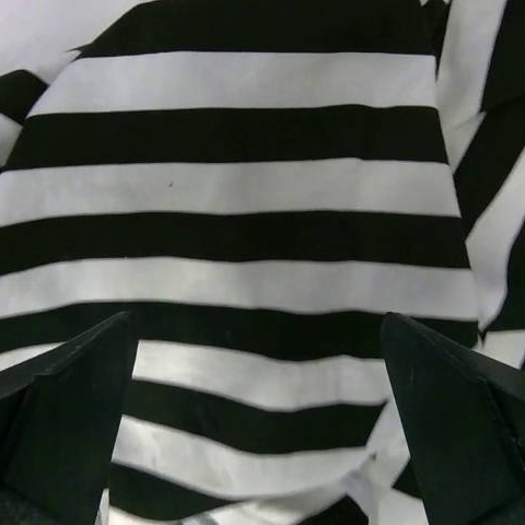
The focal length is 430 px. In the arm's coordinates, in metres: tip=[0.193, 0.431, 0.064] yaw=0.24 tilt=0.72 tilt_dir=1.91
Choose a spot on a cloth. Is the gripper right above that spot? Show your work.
Cloth: at (255, 175)
Where the gripper would land: (263, 309)
Gap right in the image: about -0.002 m
Gap up in the image: about 0.051 m
Image right, in the arm's axes = (cos(yaw), sin(yaw)) = (cos(0.24), sin(0.24)) = (0.971, 0.238)
Image up, in the arm's axes = (-sin(yaw), cos(yaw)) = (-0.238, 0.971)
Move = gap right * image right + gap up * image up = -0.002 * (0.971, 0.238) + 0.051 * (-0.238, 0.971) = (-0.014, 0.049) m
New position = tip + move = (0.193, 0.431) + (-0.014, 0.049) = (0.179, 0.480) m
Length of the move = sqrt((-0.014)^2 + 0.049^2) = 0.051 m
Lined up (within 0.02 m)? 0.051 >= 0.02, so no
